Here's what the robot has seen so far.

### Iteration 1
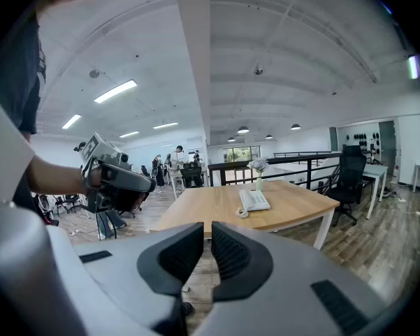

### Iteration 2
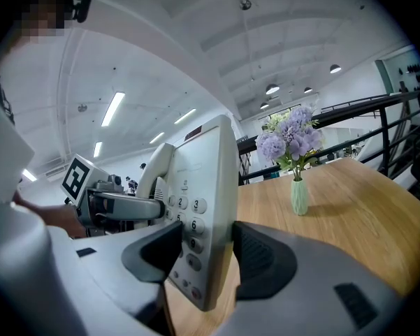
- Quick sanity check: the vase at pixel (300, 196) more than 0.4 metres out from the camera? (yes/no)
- No
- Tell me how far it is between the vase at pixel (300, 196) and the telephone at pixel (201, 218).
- 0.32 metres
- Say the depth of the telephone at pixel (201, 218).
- 0.09 metres
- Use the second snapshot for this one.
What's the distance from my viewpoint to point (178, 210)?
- 0.10 metres
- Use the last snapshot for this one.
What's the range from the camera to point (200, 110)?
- 4.68 metres
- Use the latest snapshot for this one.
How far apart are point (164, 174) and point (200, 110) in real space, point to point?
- 5.34 metres
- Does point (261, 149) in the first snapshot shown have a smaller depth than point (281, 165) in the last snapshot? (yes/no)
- No
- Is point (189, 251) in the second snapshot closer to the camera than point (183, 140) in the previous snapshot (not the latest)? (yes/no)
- Yes
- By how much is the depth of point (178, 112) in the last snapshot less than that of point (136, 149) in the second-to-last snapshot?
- 0.70 metres
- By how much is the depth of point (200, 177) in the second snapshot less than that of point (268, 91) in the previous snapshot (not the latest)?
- 3.30 metres
